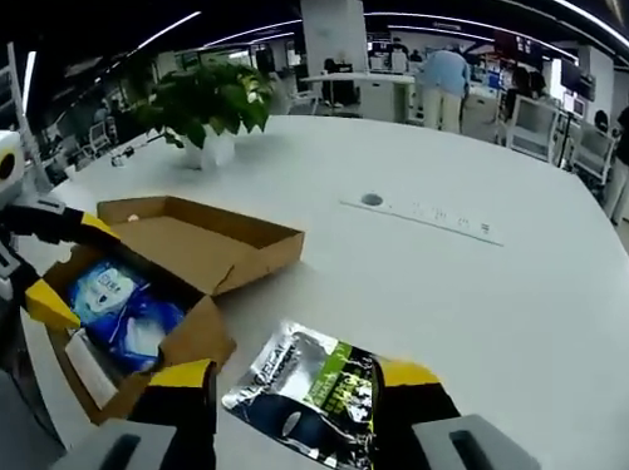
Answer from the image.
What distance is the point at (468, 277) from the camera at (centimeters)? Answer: 31.0 cm.
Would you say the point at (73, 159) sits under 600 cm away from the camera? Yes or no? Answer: Yes.
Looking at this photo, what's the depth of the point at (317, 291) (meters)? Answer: 0.315 m.
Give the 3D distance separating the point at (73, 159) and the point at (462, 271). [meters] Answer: 5.807 m.
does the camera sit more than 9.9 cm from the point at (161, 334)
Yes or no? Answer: Yes.
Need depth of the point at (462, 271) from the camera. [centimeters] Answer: 32.0 cm.
